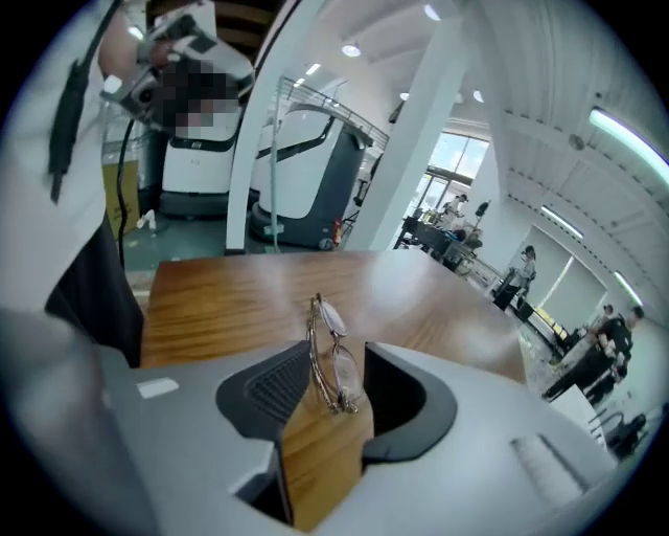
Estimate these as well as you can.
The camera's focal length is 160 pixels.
lens-to-glossy wood-grain table near column 220, row 297 distance	7 inches.
lens-to-pixel column 250, row 260 distance	10 inches.
lens-to-pixel column 461, row 186 distance	172 inches.
lens-to-pixel column 457, row 305 distance	16 inches.
